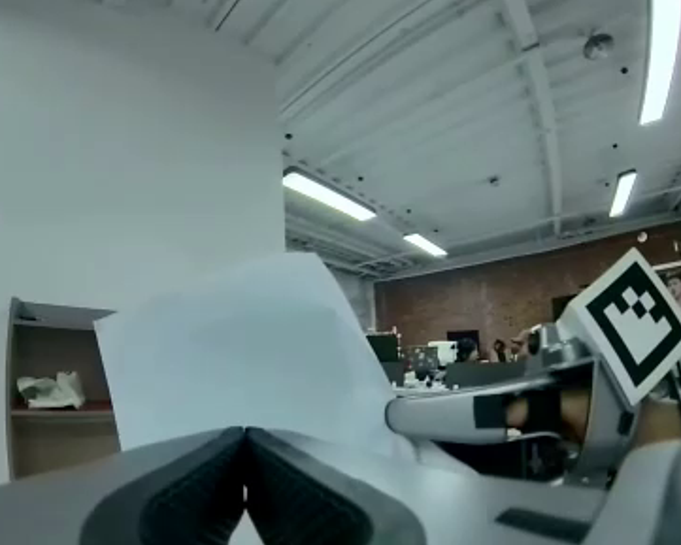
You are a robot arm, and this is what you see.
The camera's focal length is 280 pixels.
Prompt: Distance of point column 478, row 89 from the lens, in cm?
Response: Roughly 196.5 centimeters.

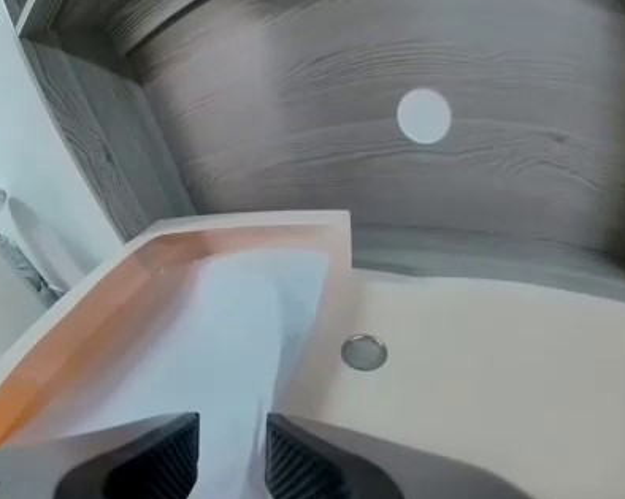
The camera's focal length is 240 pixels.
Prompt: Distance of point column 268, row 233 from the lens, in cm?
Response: Roughly 20.7 centimeters.

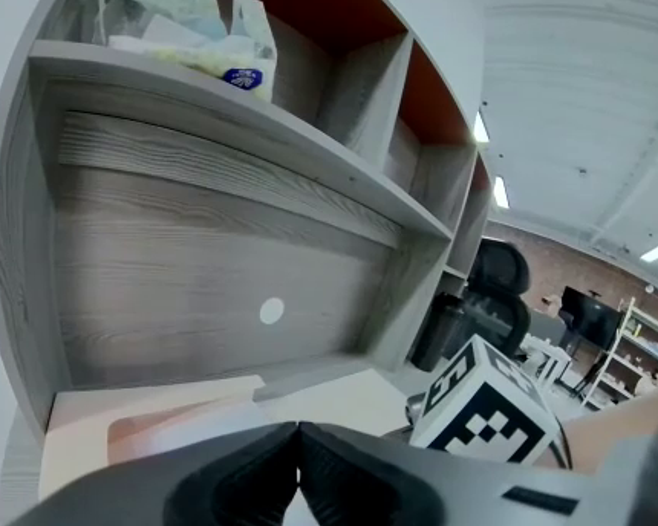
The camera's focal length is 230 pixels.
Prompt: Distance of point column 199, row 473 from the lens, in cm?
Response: Roughly 4.1 centimeters.

